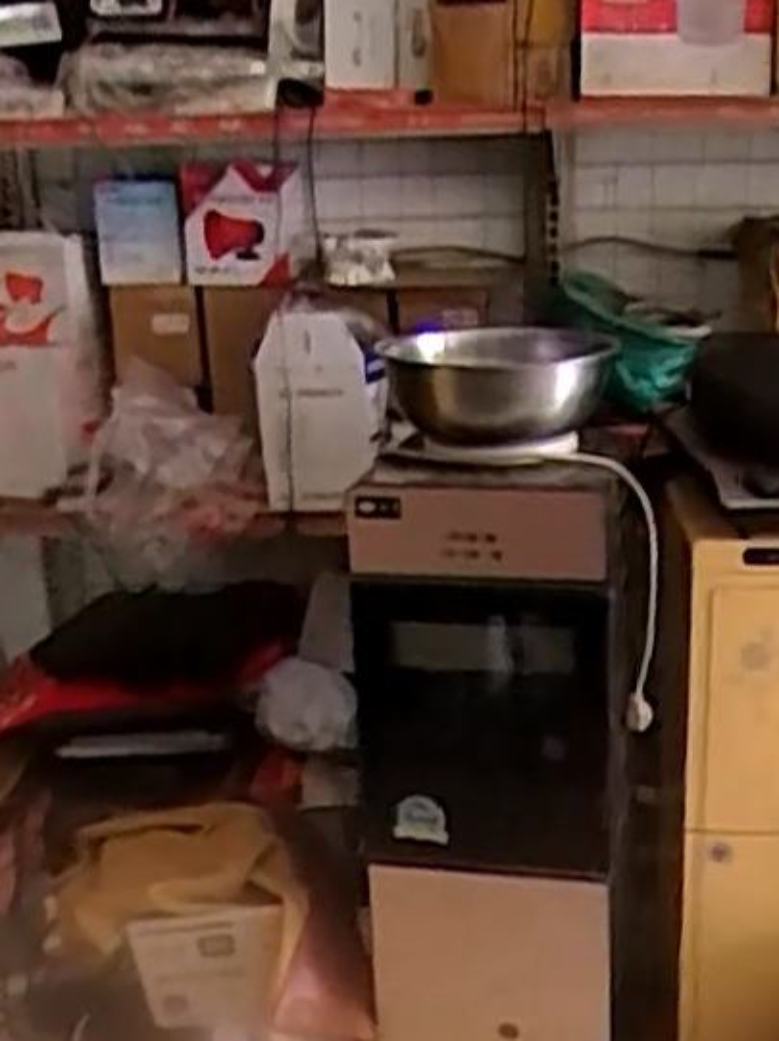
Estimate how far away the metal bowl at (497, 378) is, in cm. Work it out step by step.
Edges: (380, 358), (614, 347)
Real size ≈ 26.1 cm
Apparent size = √((614 - 380)² + (358 - 347)²) = 234 px
Focal length ≈ 1400 px
Depth = focal length · real size / apparent size = 1400 · 26.1 / 234 = 156.2 cm
